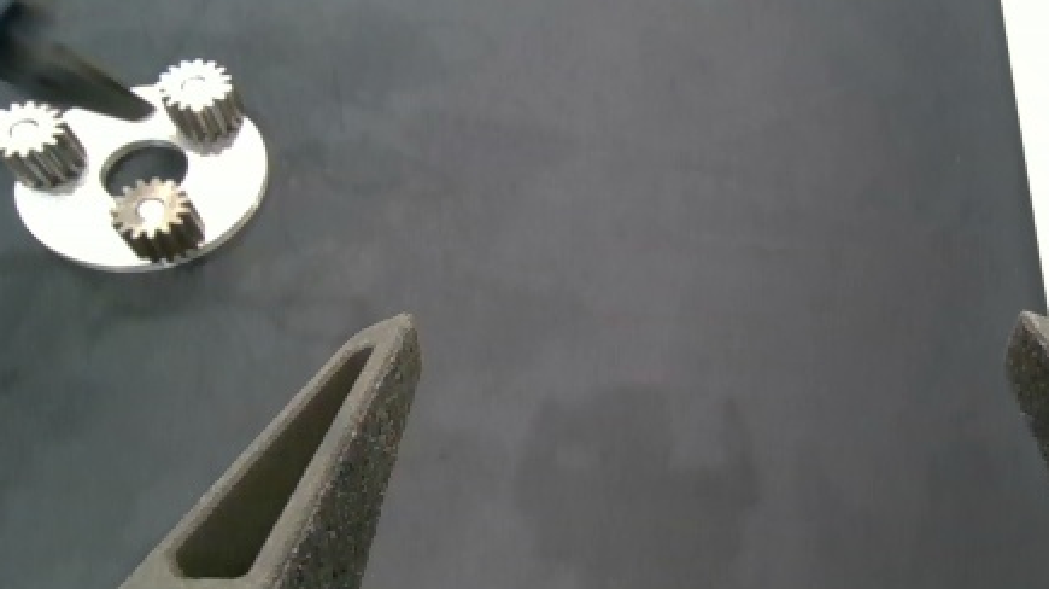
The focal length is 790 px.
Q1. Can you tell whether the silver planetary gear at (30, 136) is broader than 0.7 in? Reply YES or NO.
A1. YES

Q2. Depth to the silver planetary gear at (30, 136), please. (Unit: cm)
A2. Depth: 43.0 cm.

